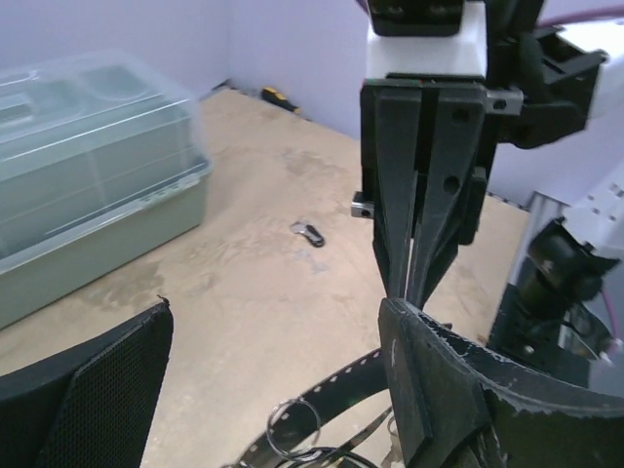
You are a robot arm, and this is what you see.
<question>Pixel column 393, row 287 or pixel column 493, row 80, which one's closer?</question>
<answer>pixel column 393, row 287</answer>
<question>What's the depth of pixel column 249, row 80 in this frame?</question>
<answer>approx. 1020 millimeters</answer>
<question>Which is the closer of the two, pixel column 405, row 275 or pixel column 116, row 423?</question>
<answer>pixel column 116, row 423</answer>
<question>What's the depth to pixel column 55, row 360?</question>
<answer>approx. 92 millimeters</answer>
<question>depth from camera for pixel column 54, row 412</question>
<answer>approx. 73 millimeters</answer>
